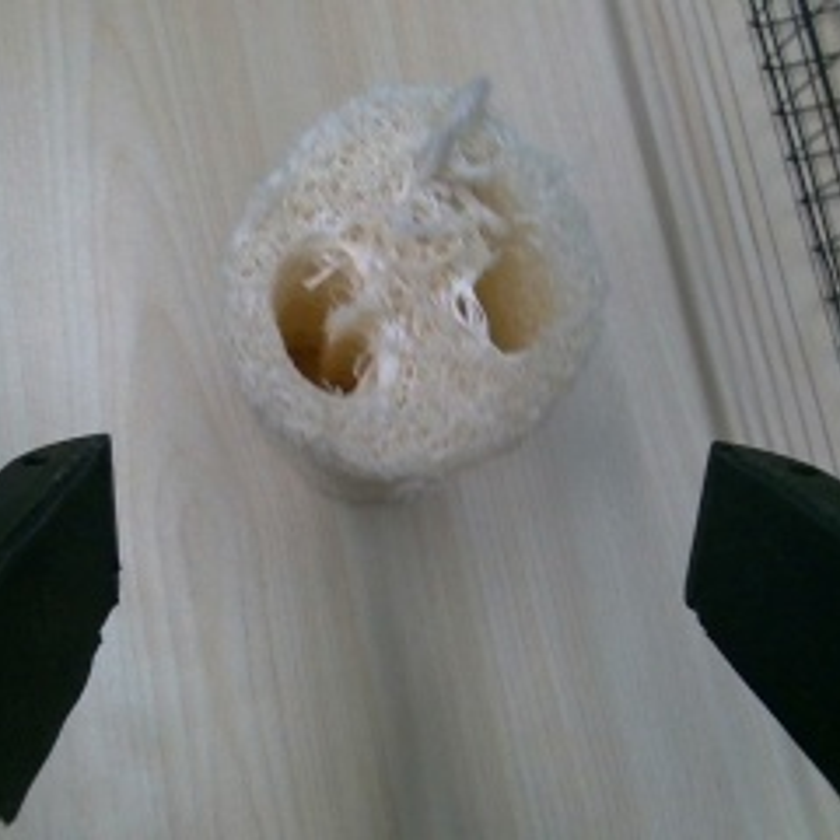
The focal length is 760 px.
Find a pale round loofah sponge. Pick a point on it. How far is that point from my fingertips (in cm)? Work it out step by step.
Where the fingertips would meet: pixel (387, 464), depth ≈ 11.2 cm
Pale round loofah sponge: pixel (414, 278), depth ≈ 12.1 cm
Ahead = object depth − fingertip depth = 12.1 − 11.2 = 0.9 cm
Right of the fingertips ≈ 0.5 cm
Down from the fingertips ≈ -2.9 cm
Total distance = √(ahead² + right² + down²) = √(0.9² + 0.5² + (-2.9)²) = 3.1 cm
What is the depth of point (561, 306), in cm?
11.9
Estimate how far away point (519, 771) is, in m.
0.188
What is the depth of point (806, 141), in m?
0.204
